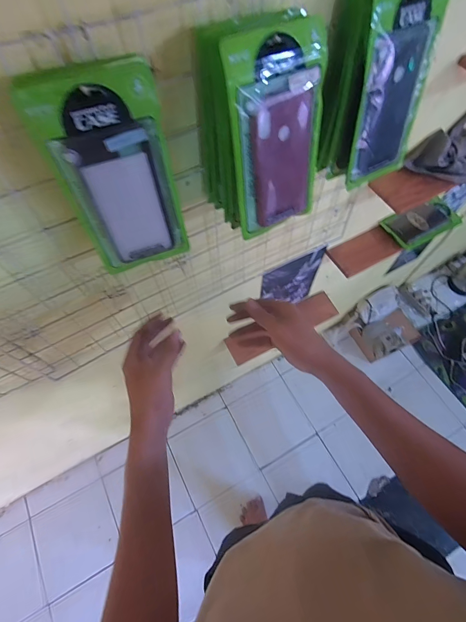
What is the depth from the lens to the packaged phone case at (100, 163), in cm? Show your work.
Edges: (77, 63), (124, 271)
Physical size across the view ≈ 22.8 cm
Size in pixels = √((124 - 77)² + (271 - 63)²) = 213 px
Focal length ≈ 310 px
Distance from the camera = focal length × physical size / size in pixels = 310 × 22.8 / 213 = 33.2 cm
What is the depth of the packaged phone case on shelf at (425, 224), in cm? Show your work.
Edges: (379, 225), (461, 219)
Physical size across the view ≈ 23.4 cm
Size in pixels = √((461 - 379)² + (225 - 219)²) = 82 px
Distance from the camera = focal length × physical size / size in pixels = 310 × 23.4 / 82 = 88.5 cm
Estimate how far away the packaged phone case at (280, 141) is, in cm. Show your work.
Edges: (271, 24), (295, 216)
Physical size across the view ≈ 21.9 cm
Size in pixels = √((295 - 271)² + (216 - 24)²) = 193 px
Distance from the camera = focal length × physical size / size in pixels = 310 × 21.9 / 193 = 35.2 cm
